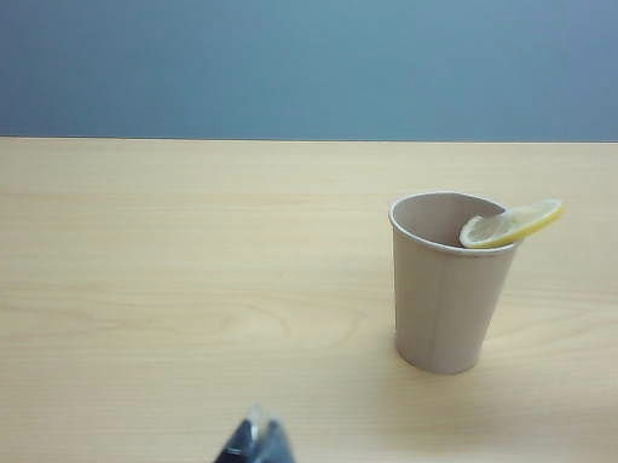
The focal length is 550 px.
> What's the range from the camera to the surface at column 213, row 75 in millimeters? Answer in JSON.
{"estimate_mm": 693}
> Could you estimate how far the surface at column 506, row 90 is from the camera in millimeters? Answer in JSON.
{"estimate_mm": 701}
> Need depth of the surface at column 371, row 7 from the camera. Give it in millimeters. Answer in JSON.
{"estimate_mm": 658}
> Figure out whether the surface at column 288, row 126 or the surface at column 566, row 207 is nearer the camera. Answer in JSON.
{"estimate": "surface at column 566, row 207"}
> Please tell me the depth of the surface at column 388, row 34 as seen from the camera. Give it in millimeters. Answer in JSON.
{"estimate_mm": 672}
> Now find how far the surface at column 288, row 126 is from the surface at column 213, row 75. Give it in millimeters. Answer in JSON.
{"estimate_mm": 114}
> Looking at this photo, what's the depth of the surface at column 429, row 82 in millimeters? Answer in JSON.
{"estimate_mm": 698}
